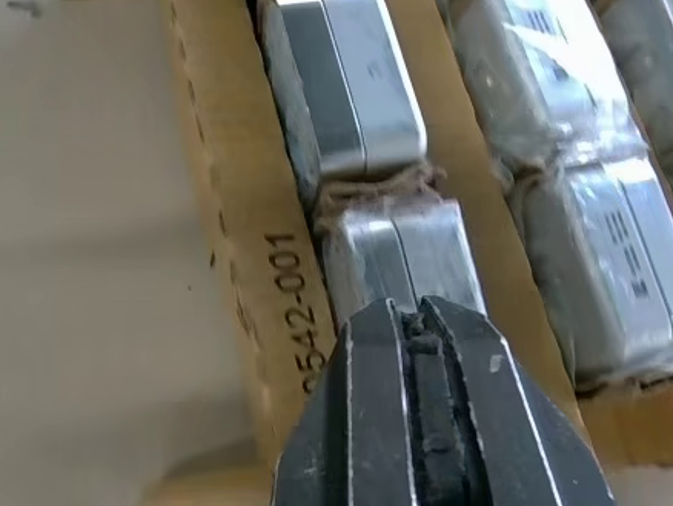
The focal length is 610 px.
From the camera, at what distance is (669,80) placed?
0.142 metres

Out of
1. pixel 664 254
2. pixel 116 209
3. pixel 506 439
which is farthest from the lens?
pixel 116 209

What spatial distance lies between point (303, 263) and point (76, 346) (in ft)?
0.190

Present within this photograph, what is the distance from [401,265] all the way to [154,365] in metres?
0.064

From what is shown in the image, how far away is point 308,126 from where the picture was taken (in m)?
0.115

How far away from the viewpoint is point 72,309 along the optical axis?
13.8cm

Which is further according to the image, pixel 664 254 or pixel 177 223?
pixel 177 223

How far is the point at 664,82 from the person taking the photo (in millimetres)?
142

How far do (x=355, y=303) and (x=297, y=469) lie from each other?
0.048 metres

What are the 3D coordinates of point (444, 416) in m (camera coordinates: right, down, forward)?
(0.012, 0.018, 0.065)

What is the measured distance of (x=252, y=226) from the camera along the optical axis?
119mm

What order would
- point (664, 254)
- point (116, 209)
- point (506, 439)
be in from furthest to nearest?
point (116, 209) → point (664, 254) → point (506, 439)

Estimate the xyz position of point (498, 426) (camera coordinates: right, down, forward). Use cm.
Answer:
(1.7, 1.8, 6.2)

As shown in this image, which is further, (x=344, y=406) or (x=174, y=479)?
(x=174, y=479)

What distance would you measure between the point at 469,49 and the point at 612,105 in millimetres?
33

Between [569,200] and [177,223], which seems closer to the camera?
[569,200]

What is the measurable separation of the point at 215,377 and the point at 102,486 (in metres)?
0.032

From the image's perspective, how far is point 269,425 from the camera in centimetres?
10.6

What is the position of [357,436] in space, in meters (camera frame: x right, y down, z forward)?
(0.002, 0.019, 0.061)

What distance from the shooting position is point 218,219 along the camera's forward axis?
0.120m

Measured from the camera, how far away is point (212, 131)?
12.5cm

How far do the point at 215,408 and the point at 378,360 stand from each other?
0.074 m

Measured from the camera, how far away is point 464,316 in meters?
0.086
